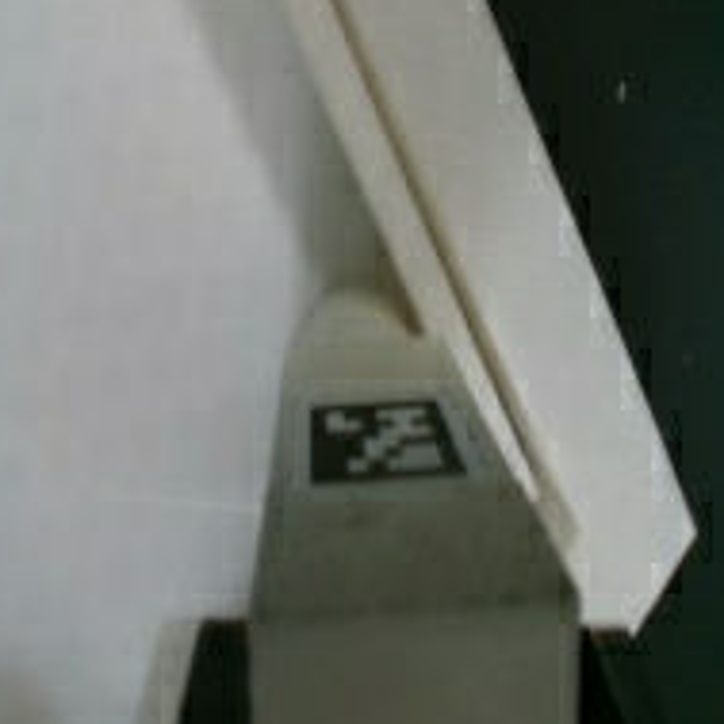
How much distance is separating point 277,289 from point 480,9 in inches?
2.27

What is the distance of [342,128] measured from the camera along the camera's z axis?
112mm

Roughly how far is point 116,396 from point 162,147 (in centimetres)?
3.4

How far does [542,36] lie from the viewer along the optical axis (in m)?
0.142

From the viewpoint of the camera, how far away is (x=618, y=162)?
149 millimetres

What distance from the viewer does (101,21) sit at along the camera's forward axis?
0.421 ft

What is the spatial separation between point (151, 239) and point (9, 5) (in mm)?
39

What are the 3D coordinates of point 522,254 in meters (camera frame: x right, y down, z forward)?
(0.031, -0.012, 0.117)

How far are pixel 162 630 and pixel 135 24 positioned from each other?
8.0 centimetres

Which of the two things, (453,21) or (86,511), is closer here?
(453,21)

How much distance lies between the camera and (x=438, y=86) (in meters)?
0.111

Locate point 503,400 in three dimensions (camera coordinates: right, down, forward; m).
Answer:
(0.028, 0.004, 0.122)

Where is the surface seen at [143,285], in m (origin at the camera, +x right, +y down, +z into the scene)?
(-0.049, -0.010, 0.136)

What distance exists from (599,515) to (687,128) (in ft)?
0.208

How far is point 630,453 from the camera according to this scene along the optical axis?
0.126 meters

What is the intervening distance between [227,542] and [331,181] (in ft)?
0.180

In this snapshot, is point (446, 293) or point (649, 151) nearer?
point (446, 293)

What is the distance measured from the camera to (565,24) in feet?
0.468

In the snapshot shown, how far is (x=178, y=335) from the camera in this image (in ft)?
0.455

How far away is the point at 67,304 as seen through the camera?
0.135 metres
